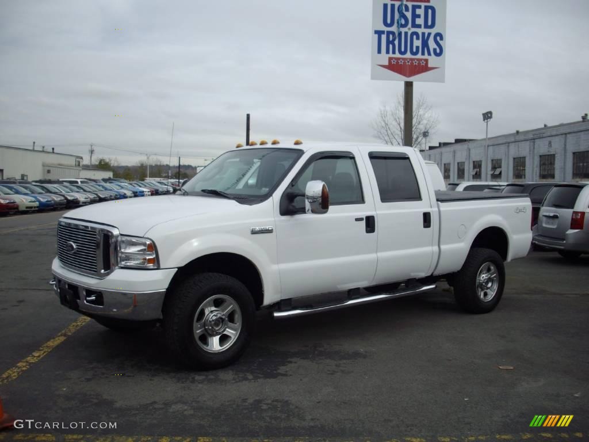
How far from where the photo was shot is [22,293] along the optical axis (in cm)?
808

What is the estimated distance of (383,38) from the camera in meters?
12.3

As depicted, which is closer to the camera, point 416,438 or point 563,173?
point 416,438

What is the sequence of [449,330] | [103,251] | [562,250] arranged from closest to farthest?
[103,251]
[449,330]
[562,250]

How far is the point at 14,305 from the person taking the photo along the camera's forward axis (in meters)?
7.25

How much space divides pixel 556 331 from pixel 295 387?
3.46 m

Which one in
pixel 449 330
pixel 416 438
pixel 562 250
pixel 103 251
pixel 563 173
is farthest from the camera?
pixel 563 173

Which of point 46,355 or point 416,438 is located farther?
point 46,355

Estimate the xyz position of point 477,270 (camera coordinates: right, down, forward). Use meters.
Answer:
(2.29, 0.62, 6.87)

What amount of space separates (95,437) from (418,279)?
4481 millimetres

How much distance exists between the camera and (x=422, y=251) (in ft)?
20.6

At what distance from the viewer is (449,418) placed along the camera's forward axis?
12.9ft

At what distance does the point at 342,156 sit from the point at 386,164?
0.66 metres

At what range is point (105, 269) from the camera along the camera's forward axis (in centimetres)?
457

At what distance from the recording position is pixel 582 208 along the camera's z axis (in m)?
10.9

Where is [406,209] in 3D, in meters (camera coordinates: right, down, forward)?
(1.26, -0.13, 6.16)

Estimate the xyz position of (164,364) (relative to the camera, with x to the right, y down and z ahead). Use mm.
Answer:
(-1189, 1310, 5023)

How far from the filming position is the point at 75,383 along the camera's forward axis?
4484 millimetres

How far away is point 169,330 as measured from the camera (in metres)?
4.57

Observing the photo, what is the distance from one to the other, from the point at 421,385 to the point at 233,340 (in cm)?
167

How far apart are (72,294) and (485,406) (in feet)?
11.6

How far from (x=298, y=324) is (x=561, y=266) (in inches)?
285

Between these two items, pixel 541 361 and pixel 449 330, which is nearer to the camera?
pixel 541 361
